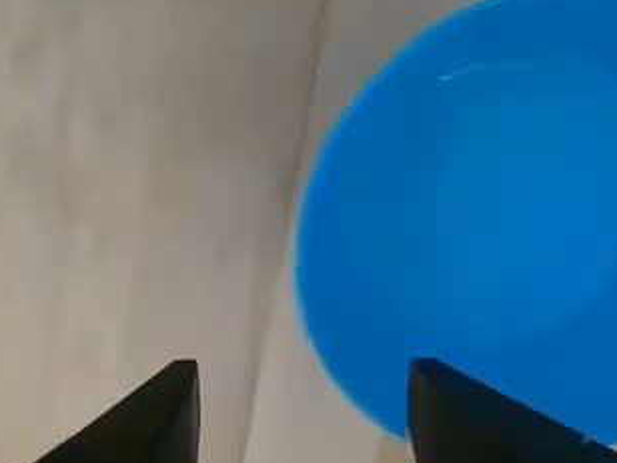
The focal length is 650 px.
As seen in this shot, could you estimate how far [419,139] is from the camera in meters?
0.188

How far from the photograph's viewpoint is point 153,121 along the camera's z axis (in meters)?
0.187

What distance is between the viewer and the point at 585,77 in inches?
7.24

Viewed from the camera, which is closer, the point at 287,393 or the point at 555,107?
the point at 555,107

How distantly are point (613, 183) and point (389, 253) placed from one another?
0.068 metres

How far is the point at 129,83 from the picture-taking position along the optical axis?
0.183 meters

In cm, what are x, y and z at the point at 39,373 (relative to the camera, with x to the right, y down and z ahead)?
(-9.2, 4.8, 21.1)

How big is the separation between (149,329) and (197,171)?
2.20 inches

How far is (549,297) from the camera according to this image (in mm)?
206

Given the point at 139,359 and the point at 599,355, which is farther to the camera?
the point at 139,359

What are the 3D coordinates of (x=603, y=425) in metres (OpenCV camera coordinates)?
(0.080, 0.053, 0.181)

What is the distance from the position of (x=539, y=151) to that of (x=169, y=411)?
14.9cm

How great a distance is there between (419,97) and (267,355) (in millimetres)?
95

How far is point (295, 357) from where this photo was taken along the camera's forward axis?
0.216 meters

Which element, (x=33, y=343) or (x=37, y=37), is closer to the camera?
(x=37, y=37)

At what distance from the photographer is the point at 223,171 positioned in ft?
0.634

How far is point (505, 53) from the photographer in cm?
18.0

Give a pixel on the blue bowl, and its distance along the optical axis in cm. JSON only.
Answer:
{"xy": [565, 233], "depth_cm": 20.3}
